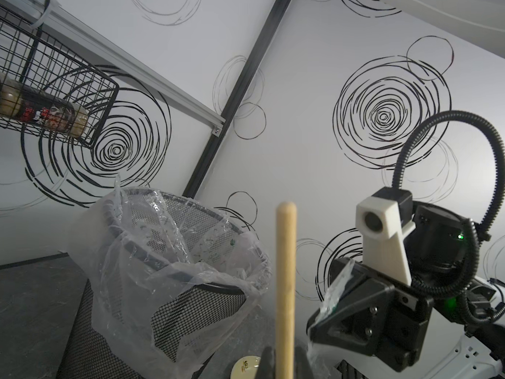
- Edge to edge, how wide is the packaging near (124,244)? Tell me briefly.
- Just about 22.0 centimeters.
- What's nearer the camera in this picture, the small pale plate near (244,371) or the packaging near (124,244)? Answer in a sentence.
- The packaging is closer to the camera.
